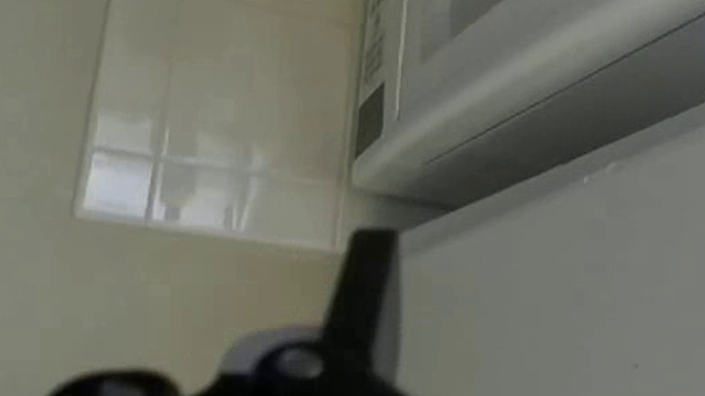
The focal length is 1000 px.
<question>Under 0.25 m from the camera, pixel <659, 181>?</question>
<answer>no</answer>
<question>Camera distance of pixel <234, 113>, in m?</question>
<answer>0.855 m</answer>
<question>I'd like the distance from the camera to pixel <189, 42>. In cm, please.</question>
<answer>85.4 cm</answer>
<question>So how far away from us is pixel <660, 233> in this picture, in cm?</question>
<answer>39.3 cm</answer>
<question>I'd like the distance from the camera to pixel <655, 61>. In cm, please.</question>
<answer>50.9 cm</answer>
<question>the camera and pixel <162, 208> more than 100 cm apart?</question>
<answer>no</answer>
